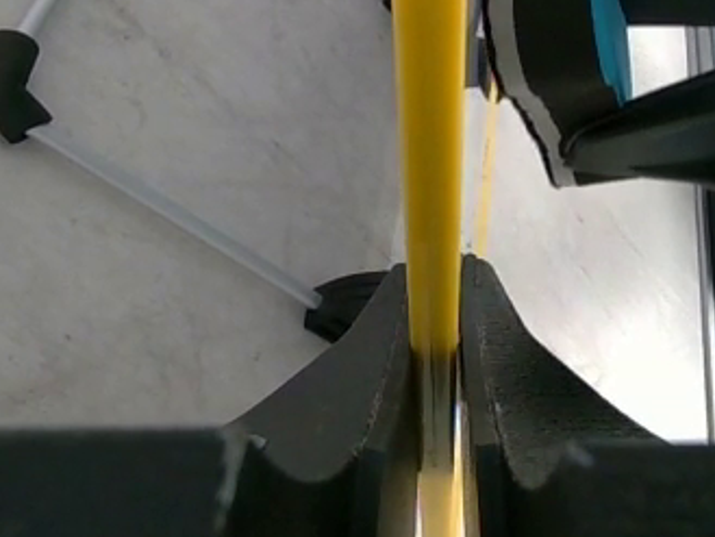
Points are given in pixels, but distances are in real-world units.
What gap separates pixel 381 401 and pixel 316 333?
15.8 cm

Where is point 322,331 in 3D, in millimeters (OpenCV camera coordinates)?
(-9, 17, 246)

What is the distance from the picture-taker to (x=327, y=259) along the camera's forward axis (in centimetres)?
25.8

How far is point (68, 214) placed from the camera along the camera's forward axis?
201 millimetres

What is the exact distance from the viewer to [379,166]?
0.291 m

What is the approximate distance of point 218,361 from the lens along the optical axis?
0.219 m

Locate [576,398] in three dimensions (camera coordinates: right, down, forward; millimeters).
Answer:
(22, 13, 86)

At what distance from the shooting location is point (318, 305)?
247mm

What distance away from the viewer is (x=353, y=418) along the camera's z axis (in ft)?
0.273

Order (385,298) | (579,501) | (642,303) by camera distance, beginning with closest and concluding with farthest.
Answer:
(579,501), (385,298), (642,303)

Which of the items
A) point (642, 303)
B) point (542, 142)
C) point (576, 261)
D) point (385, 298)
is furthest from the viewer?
point (642, 303)

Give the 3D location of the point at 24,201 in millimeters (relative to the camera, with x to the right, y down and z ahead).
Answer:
(-72, -15, 194)

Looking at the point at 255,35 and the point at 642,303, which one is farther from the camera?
the point at 642,303

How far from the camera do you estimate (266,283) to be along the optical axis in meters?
0.238

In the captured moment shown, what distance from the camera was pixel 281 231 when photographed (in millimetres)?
248

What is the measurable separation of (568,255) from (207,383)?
0.206 m

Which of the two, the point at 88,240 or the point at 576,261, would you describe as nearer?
the point at 88,240

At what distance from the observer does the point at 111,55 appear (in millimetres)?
222

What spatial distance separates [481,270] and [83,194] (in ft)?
0.357

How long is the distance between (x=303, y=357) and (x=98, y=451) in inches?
8.12

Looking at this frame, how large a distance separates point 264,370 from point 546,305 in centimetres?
15.4

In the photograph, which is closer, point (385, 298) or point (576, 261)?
point (385, 298)
